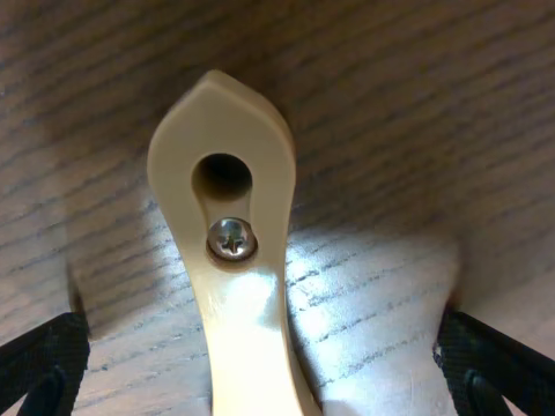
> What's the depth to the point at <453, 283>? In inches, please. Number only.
3.6
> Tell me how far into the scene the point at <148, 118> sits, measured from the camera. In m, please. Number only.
0.074
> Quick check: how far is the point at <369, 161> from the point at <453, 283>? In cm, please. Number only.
3.9
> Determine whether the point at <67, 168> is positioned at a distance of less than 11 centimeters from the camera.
Yes
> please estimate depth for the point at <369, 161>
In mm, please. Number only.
78
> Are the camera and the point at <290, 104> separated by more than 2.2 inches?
Yes
